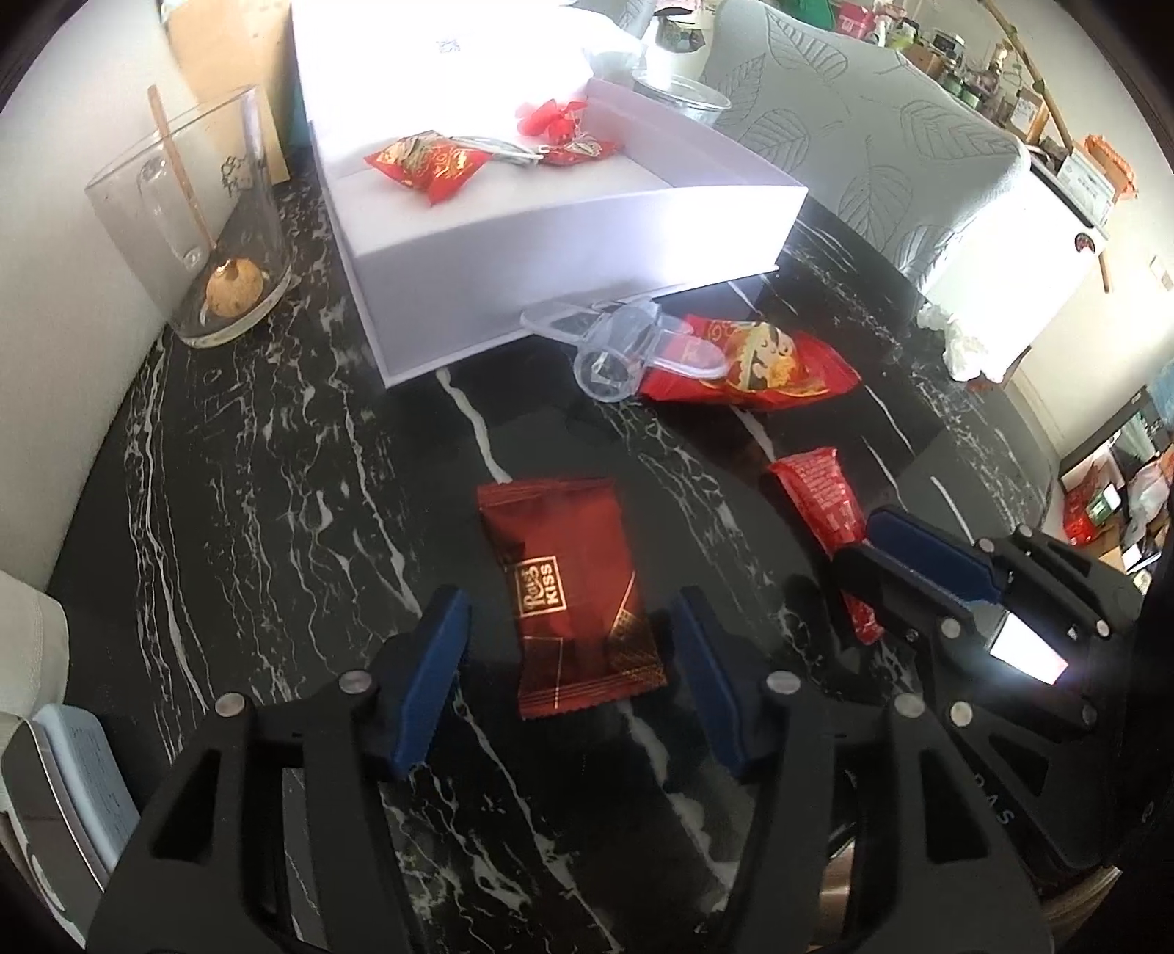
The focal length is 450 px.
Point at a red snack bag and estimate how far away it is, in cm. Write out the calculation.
Pixel: (556, 534)
Edges: (511, 601), (634, 577)
Span in pixels = √((634 − 511)² + (601 − 577)²) = 125 px
Actual span ≈ 3.6 cm
Distance from the camera = focal length × actual span / span in pixels = 450 × 3.6 / 125 = 13.0 cm
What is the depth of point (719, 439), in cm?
16.4
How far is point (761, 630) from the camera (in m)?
0.130
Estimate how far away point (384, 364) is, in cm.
15.4
